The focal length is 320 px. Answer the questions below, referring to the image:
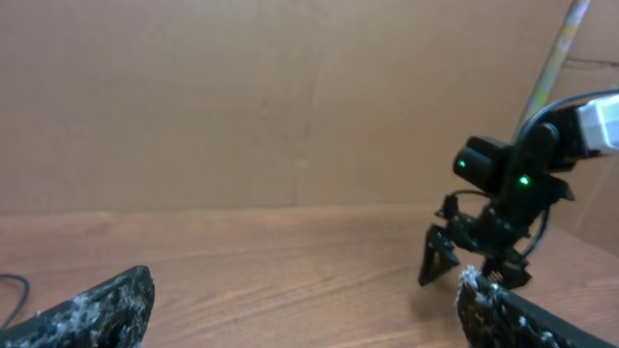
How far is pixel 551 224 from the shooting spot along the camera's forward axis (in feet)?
2.950

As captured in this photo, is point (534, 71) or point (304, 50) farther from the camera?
point (534, 71)

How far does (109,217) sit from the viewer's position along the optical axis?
1.835 ft

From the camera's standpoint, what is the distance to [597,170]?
818 mm

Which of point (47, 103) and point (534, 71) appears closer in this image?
point (47, 103)

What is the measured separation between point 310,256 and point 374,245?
14.7cm

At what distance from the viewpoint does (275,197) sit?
704 millimetres

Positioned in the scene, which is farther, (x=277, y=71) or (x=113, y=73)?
(x=277, y=71)

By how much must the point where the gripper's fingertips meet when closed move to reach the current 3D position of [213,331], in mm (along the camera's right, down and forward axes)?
(-116, 155, 282)

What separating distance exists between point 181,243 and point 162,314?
155 mm

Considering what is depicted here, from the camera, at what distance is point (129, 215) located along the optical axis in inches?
22.71

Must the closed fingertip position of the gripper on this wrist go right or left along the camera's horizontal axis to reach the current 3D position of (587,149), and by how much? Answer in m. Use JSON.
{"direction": "right", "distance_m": 0.296}

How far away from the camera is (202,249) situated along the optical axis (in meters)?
0.519

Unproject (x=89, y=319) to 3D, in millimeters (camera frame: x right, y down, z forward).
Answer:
(-48, 32, 68)

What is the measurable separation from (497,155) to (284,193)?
0.429 meters

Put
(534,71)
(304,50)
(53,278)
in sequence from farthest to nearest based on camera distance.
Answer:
(534,71), (304,50), (53,278)

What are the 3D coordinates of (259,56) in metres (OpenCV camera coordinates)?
(-0.094, -0.221, 0.585)

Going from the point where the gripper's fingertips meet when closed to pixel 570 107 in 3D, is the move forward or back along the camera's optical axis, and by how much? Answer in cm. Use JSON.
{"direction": "forward", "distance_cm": 25.2}

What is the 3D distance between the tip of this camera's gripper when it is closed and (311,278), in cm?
42.6

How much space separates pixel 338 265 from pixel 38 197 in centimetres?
52.4

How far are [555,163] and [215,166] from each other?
54.4 centimetres

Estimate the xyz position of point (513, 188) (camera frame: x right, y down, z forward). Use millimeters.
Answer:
(256, 18, 394)

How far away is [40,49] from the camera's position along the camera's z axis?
46.0 centimetres

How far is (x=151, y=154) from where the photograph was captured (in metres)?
0.572

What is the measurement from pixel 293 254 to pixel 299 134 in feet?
0.846

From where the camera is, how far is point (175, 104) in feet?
1.835

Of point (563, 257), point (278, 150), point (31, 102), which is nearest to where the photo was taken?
point (31, 102)
